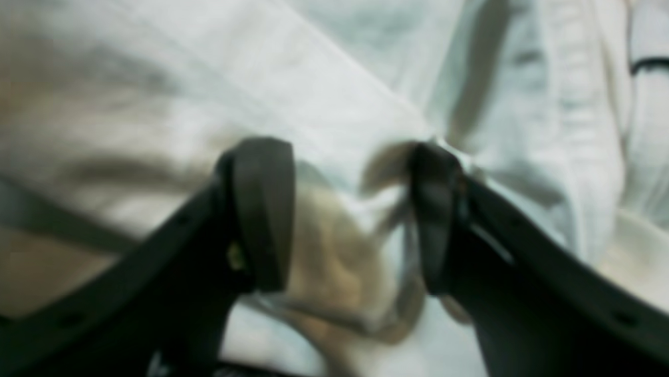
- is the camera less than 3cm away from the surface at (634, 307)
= no
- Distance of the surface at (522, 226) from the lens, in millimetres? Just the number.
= 72
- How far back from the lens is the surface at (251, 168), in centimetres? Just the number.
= 8
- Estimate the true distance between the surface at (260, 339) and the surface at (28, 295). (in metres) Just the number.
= 0.09
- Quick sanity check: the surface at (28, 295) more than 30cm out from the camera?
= no
